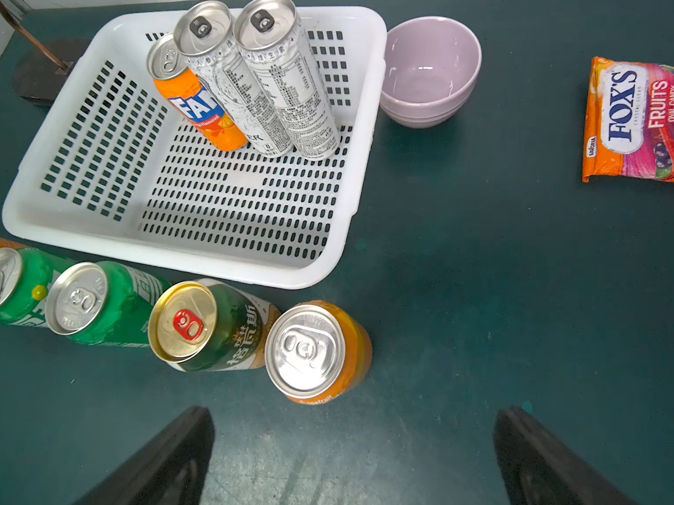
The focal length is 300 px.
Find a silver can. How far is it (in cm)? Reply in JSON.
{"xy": [269, 35], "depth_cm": 23.8}
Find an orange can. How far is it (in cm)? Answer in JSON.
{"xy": [187, 95], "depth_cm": 30.2}
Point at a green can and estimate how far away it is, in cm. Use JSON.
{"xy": [15, 275], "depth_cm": 25.4}
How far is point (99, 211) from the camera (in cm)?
35.8
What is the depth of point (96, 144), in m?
0.350
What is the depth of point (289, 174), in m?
0.384
